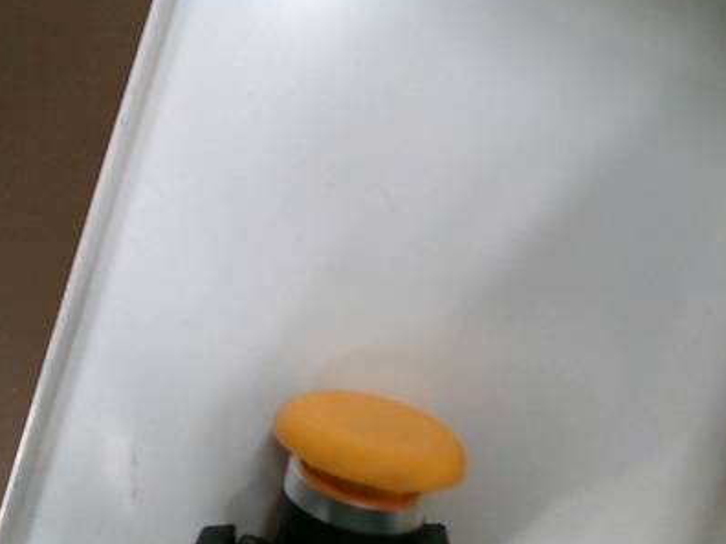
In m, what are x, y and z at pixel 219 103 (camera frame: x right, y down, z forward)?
(-0.030, -0.035, 0.151)

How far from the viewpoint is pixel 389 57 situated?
0.491 feet

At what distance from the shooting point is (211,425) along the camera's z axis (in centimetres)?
15.8

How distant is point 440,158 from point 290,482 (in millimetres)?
74

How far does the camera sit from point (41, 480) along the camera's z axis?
15.7 cm

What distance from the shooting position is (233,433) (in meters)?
0.159

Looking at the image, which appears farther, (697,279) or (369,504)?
(697,279)

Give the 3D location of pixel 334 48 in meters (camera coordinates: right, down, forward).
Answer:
(-0.006, -0.047, 0.151)

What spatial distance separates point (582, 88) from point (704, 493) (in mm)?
98

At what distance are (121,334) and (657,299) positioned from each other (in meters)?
0.119

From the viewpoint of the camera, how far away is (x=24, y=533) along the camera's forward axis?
0.519 feet

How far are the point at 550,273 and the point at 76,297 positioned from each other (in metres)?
0.103

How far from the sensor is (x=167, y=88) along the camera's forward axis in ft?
0.492

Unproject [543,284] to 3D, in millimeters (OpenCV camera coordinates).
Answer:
(40, 3, 156)

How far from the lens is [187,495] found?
0.160 m

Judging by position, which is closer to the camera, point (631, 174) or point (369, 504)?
point (369, 504)

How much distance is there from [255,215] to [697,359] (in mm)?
105

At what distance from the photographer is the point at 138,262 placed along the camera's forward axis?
153 millimetres

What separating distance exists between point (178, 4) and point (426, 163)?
0.198 ft

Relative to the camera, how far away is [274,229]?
0.506 ft

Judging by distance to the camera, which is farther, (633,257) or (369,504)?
(633,257)
